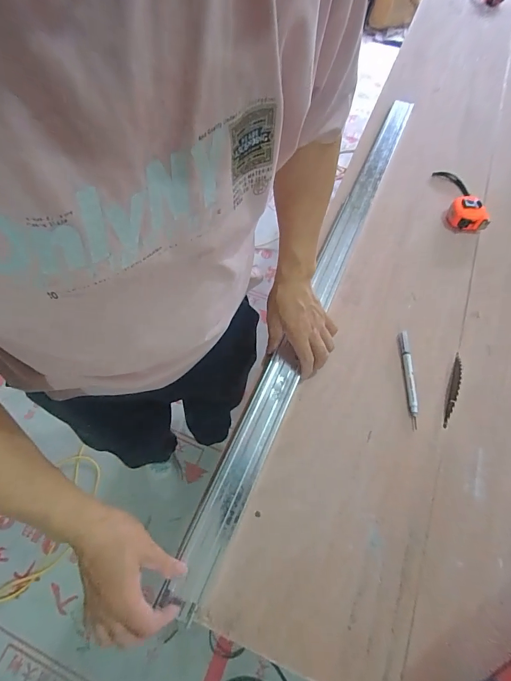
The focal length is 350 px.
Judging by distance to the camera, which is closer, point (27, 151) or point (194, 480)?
point (27, 151)

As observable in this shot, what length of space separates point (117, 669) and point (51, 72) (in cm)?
130.8

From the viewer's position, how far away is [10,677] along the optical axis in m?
0.913

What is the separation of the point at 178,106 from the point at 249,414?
39.5cm

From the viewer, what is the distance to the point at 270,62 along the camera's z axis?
21.3 centimetres

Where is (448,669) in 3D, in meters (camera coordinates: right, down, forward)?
(0.219, 0.372, 0.390)

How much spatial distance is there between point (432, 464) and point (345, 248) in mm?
391

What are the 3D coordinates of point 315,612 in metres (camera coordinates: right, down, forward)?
(0.070, 0.320, 0.406)

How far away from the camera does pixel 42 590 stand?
1.009m

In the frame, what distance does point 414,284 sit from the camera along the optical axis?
2.086ft

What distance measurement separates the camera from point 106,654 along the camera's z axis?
0.950 meters

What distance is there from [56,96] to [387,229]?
2.189ft

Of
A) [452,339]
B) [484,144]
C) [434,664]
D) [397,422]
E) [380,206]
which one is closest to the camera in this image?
[434,664]

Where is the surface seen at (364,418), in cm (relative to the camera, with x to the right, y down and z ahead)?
(16.5, 11.8, 52.0)

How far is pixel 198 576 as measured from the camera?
0.409 metres

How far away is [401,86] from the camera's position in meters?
0.926

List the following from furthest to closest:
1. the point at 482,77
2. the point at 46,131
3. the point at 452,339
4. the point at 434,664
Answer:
the point at 482,77
the point at 452,339
the point at 434,664
the point at 46,131

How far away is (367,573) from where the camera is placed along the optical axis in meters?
0.430

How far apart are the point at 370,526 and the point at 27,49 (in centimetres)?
53.7

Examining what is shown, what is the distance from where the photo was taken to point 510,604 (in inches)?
16.74

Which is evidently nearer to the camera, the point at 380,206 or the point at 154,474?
the point at 380,206

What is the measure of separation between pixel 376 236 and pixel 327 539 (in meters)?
0.546
